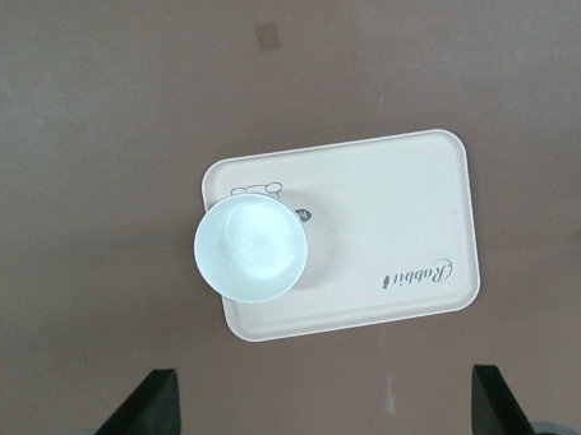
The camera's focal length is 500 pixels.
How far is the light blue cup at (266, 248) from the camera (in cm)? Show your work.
Actual size: about 11.9 cm
Opposite edges: (194, 248), (307, 248)
Size in pixels = 307 - 194 = 113 px
Depth = focal length * actual size / size in pixels = 500 * 11.9 / 113 = 52.7 cm
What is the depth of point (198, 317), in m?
0.592
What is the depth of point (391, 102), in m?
0.572
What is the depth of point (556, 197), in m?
0.598
